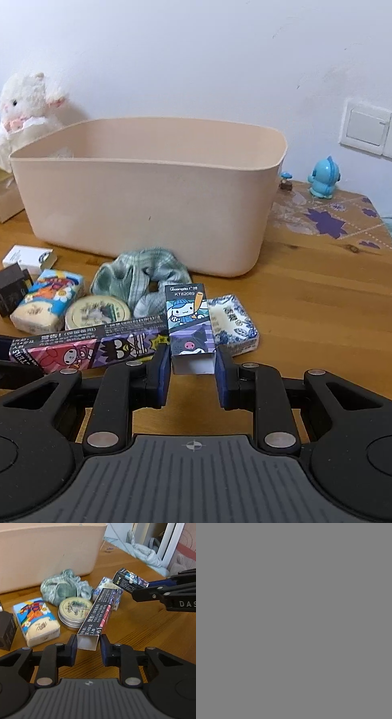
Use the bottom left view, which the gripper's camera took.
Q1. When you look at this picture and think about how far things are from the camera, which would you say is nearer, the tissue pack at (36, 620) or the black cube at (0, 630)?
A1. the black cube

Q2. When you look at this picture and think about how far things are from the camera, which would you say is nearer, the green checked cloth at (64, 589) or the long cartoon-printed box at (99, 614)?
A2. the long cartoon-printed box

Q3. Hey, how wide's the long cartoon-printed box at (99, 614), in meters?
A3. around 0.023 meters

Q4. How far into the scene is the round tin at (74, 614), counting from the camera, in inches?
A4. around 8.2 inches

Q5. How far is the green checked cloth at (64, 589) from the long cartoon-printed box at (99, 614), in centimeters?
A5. around 8.5 centimeters

